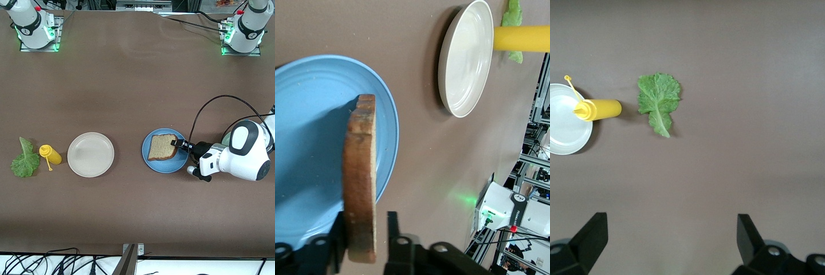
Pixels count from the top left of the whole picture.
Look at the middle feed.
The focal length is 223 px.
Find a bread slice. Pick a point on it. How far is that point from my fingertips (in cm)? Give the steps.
Where the fingertips would meet: pixel (367, 223), depth: about 16.4 cm
Bread slice: pixel (361, 183), depth: about 13.0 cm
Ahead = object depth - fingertip depth = 13.0 - 16.4 = -3.4 cm
Right of the fingertips: about -0.2 cm
Down from the fingertips: about -3.7 cm
Straight-line distance = sqrt(ahead^2 + right^2 + down^2) = sqrt((-3.4)^2 + (-0.2)^2 + (-3.7)^2) = 5.0 cm
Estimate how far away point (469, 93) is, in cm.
46.1
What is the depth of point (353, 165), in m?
0.127
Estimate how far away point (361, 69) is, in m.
0.221
